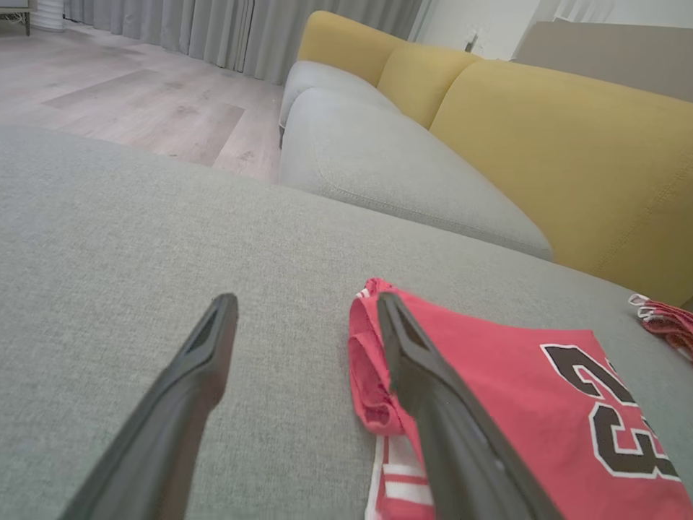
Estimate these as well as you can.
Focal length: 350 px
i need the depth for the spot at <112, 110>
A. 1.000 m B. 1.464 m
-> B. 1.464 m
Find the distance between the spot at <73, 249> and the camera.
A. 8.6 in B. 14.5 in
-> A. 8.6 in
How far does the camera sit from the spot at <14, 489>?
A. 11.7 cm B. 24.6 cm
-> A. 11.7 cm
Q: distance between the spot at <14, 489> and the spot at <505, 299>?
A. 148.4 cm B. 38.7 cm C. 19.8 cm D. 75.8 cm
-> B. 38.7 cm
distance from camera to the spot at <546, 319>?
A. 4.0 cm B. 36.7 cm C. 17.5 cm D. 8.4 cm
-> B. 36.7 cm
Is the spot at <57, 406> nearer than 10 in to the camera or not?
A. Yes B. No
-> A. Yes
